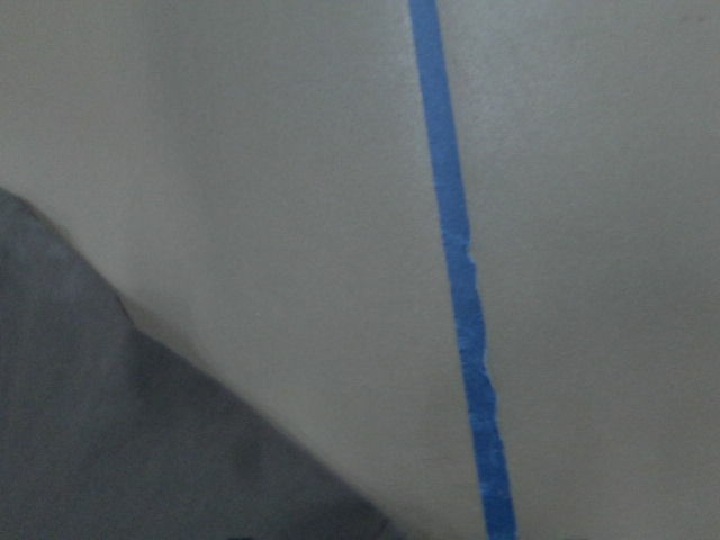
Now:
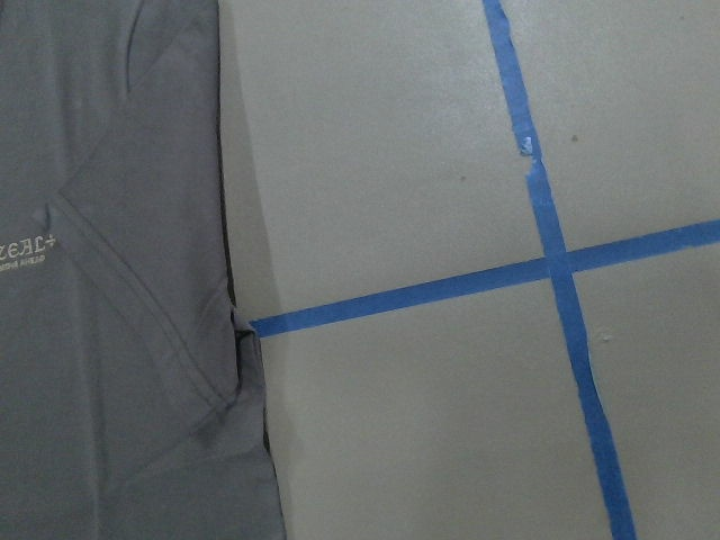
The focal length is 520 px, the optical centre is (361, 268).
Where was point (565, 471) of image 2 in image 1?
out of view
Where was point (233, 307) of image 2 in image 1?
out of view
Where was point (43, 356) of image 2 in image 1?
out of view
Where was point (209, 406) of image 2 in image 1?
out of view
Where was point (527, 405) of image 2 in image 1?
out of view
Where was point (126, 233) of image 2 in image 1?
out of view
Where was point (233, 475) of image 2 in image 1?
out of view
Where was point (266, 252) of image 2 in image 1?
out of view
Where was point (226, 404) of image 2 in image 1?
out of view
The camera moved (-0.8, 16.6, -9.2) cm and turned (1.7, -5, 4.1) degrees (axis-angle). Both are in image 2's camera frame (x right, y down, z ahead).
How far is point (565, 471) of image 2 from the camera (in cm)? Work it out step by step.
Match in image 1: out of view, so can't triangulate
Depth ≈ 23.4 cm
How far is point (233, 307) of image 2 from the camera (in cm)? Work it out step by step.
Match in image 1: out of view, so can't triangulate
Depth ≈ 27.4 cm
